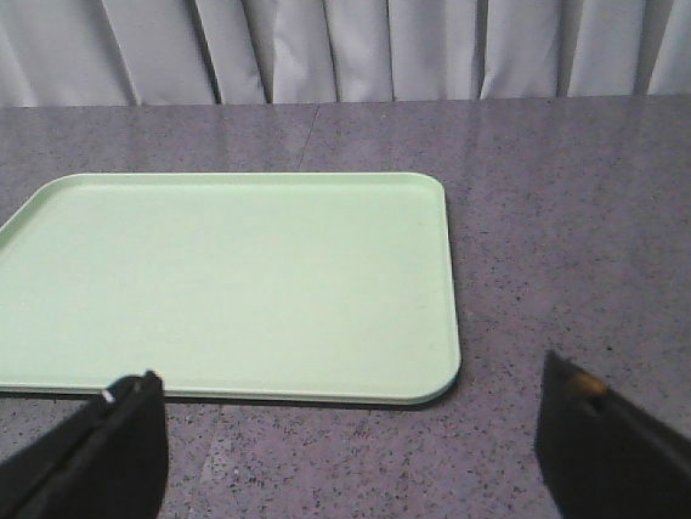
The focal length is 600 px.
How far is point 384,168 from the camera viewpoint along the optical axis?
1.911ft

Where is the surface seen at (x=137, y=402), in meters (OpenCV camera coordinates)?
(-0.035, 0.024, 0.102)

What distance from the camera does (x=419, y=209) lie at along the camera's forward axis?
513 millimetres

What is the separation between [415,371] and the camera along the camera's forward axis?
366 mm

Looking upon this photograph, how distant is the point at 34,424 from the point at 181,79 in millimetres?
495

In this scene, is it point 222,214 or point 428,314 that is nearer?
point 428,314

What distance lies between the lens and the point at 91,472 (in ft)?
0.285

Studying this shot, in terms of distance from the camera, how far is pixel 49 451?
3.34 inches

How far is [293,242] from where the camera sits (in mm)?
480

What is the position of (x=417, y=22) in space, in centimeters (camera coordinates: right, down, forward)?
(7.9, -26.3, 66.5)

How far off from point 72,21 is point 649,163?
2.122 feet

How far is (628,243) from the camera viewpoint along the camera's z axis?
1.525ft

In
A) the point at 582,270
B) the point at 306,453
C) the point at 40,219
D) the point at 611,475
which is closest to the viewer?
the point at 611,475

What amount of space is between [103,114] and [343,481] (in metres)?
0.588

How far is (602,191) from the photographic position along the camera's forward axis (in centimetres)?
52.8

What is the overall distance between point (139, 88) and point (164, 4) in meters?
0.114

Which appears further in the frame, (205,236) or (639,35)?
(639,35)

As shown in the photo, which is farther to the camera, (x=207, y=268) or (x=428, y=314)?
(x=207, y=268)

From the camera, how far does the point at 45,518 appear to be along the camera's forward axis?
7.4cm

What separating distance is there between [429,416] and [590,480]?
0.831 ft

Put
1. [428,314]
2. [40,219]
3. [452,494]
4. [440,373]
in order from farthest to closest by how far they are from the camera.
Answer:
[40,219]
[428,314]
[440,373]
[452,494]

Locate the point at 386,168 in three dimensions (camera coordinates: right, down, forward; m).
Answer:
(0.040, -0.089, 0.582)
